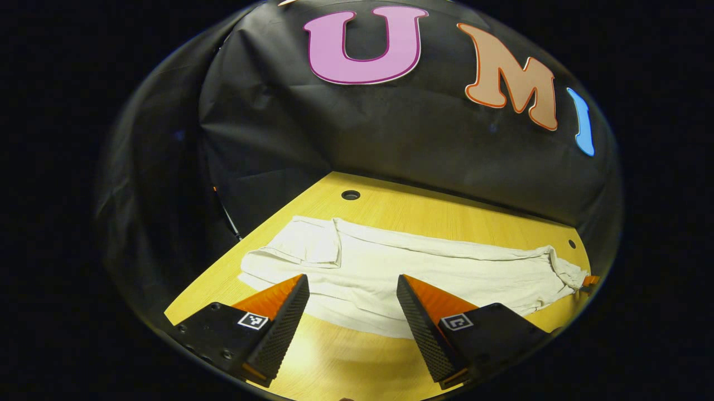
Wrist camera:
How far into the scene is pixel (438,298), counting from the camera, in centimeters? 8.9cm
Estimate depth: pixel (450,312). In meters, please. 0.070m
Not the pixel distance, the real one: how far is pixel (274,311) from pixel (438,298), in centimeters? 9.7cm
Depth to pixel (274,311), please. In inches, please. 2.9in
